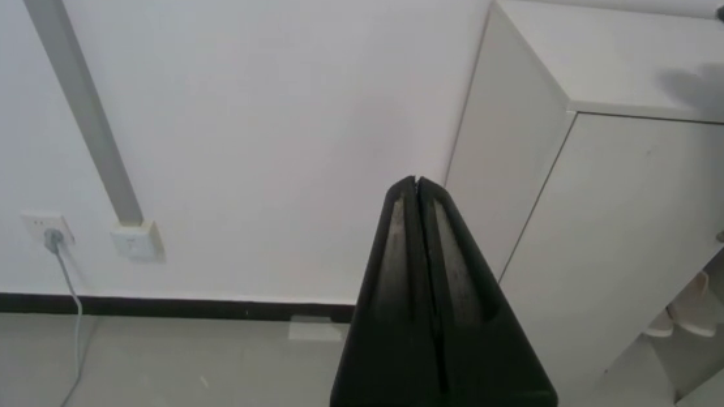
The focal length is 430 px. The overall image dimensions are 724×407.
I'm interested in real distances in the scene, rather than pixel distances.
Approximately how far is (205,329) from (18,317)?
0.442 metres

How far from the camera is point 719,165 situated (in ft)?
1.286

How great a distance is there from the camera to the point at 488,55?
576 mm

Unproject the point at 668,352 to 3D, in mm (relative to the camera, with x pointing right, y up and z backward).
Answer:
(673, -328, -897)

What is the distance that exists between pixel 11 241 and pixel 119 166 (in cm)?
36.7

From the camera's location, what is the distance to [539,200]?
413 mm

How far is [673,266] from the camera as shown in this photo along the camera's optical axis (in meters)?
0.502

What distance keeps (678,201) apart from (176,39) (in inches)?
25.97

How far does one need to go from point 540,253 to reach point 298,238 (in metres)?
0.542

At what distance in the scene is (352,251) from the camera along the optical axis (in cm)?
92.1

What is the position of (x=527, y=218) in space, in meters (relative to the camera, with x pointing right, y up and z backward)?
(0.170, -0.015, -0.432)

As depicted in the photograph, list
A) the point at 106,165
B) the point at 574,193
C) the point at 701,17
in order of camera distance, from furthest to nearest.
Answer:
the point at 106,165
the point at 701,17
the point at 574,193

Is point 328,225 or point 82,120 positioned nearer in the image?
point 82,120

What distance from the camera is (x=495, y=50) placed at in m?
0.547

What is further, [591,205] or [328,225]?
[328,225]

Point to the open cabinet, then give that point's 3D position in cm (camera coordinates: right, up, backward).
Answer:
[579, 193], at (21.3, 1.0, -40.7)

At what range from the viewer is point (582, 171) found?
1.281 feet

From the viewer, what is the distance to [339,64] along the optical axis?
0.640 metres
